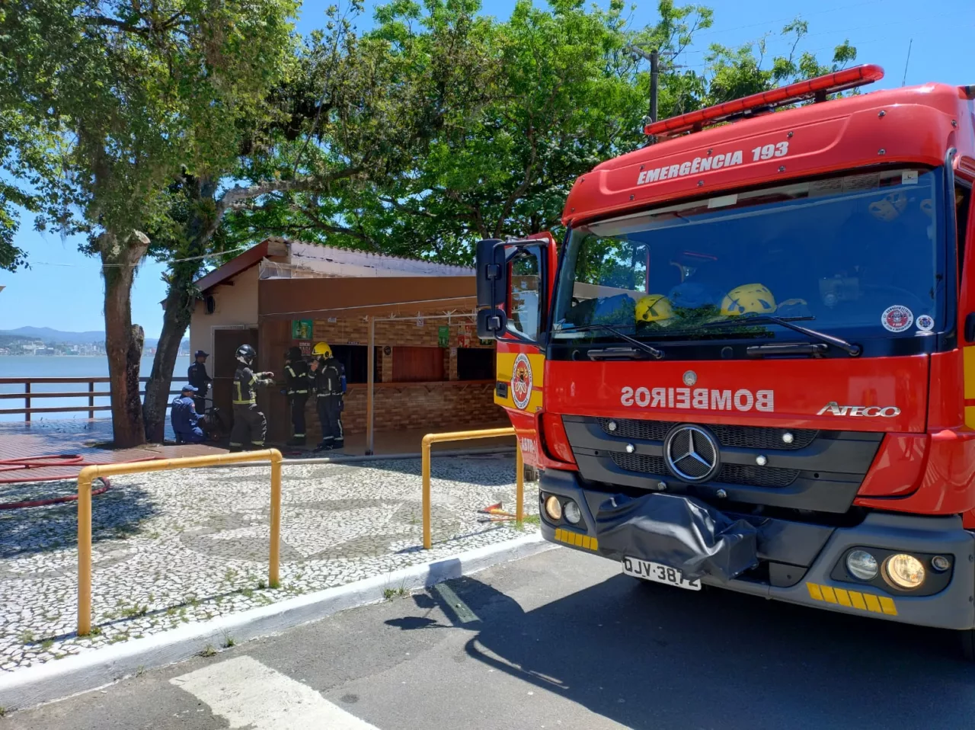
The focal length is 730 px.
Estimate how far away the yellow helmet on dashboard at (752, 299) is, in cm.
381.1
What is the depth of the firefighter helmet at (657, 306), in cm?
420.7
